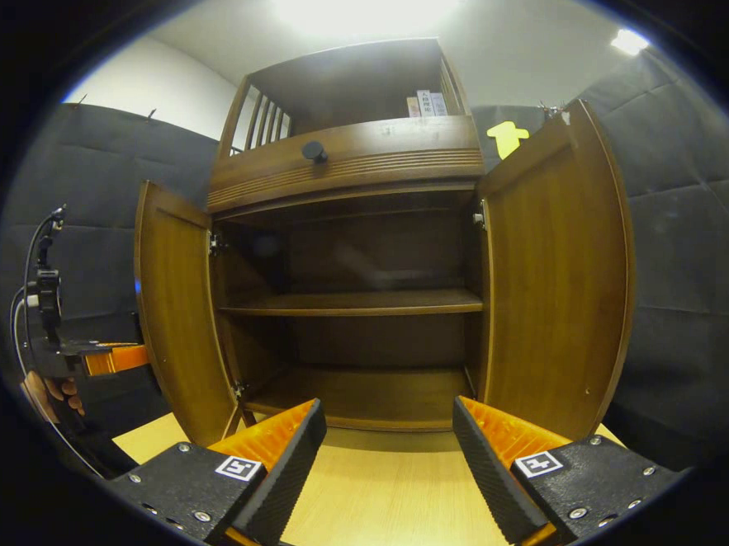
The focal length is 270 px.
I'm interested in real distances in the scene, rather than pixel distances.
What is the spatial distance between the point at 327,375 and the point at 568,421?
2.178ft

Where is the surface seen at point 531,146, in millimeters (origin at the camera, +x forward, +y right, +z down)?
(198, 161, -147)

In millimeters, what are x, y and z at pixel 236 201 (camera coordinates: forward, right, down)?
(479, -262, -165)

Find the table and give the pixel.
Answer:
[385, 500]

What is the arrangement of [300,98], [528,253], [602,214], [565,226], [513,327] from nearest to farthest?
1. [602,214]
2. [565,226]
3. [528,253]
4. [513,327]
5. [300,98]

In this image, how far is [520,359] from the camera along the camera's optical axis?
0.271m

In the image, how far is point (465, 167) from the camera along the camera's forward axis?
0.380 m

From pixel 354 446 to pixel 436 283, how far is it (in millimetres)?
536

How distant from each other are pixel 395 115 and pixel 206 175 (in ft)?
3.558

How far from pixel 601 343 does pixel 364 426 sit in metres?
0.474

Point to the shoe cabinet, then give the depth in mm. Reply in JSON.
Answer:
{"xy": [352, 252], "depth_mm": 786}

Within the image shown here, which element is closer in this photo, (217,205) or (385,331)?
(217,205)

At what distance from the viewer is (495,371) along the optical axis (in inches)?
13.99

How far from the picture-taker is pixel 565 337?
0.177m

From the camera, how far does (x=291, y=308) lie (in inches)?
18.68

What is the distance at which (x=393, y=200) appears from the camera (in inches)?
18.96

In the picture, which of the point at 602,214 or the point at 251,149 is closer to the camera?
the point at 602,214

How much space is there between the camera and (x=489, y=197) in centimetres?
35.6

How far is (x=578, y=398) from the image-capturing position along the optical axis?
140mm
